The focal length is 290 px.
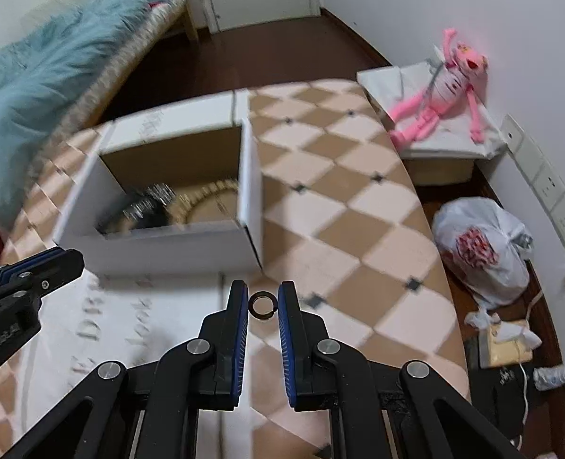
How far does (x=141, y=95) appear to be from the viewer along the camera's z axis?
1448 mm

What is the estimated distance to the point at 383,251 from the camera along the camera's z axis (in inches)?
9.62

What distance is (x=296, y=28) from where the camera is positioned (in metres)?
1.794

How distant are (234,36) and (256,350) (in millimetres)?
2282

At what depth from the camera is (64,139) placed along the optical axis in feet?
1.703

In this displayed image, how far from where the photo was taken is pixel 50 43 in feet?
3.581

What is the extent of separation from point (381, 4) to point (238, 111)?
1.174 metres

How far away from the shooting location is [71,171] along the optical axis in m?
0.376

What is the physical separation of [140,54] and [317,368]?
50.08 inches

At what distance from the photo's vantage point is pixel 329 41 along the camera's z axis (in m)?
1.581

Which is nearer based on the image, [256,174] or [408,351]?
[408,351]

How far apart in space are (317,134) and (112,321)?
12.12 inches

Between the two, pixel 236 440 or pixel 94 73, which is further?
pixel 94 73

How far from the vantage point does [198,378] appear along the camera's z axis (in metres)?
0.067

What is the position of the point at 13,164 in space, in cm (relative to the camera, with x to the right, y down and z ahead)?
(-48.8, -11.2, 35.1)

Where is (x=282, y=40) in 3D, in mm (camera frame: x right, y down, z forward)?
(17, -1254, 1657)

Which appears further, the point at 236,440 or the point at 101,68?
the point at 101,68

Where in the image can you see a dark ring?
(263, 303)
